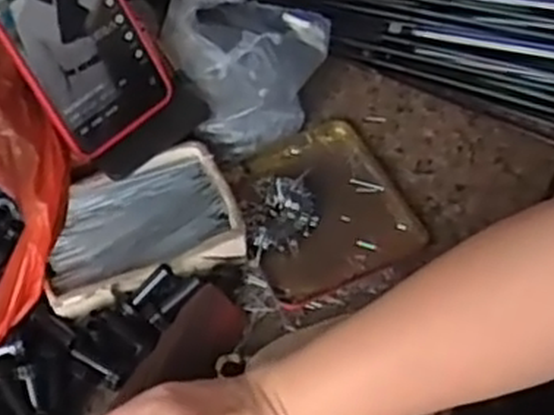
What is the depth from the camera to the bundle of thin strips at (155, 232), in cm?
52.6
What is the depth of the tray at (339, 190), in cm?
54.3
